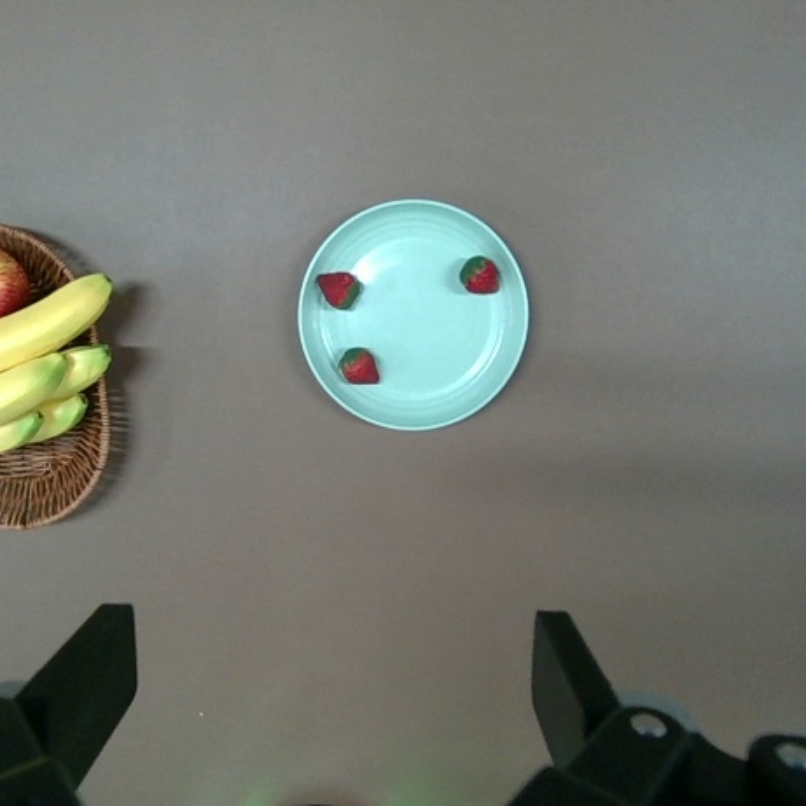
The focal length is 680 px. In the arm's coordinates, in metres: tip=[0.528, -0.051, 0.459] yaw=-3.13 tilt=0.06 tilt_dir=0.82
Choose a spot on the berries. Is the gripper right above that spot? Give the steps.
Berries: pixel (338, 287)
Going straight down, the gripper lands at: (386, 398)
Gap right in the picture ~ -0.039 m
Gap up in the picture ~ 0.099 m
Picture right, in the arm's axes = (cos(yaw), sin(yaw)) = (cos(-3.13), sin(-3.13)) = (-1.000, -0.012)
Picture up, in the arm's axes = (-sin(yaw), cos(yaw)) = (0.012, -1.000)
Move = gap right * picture right + gap up * picture up = -0.039 * (-1.000, -0.012) + 0.099 * (0.012, -1.000) = (0.040, -0.099) m
Goal = tip + move = (0.528, -0.051) + (0.040, -0.099) = (0.568, -0.150) m
Distance to move = sqrt(0.040**2 + (-0.099)**2) = 0.107 m
Lined up (within 0.02 m)? 0.107 >= 0.02, so no
